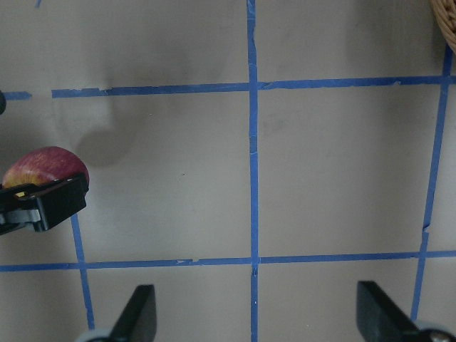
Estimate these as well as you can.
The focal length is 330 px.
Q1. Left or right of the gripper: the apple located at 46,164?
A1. It's left for the apple located at 46,164.

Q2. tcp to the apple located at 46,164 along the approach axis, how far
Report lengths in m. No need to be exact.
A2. 0.18 metres or so.

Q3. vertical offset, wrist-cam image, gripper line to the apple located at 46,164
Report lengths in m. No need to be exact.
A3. Go 0.05 metres up.

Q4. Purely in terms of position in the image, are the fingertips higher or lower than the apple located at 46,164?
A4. In the image, the fingertips appear lower than the apple located at 46,164.

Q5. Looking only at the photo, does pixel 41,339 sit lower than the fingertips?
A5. Yes.

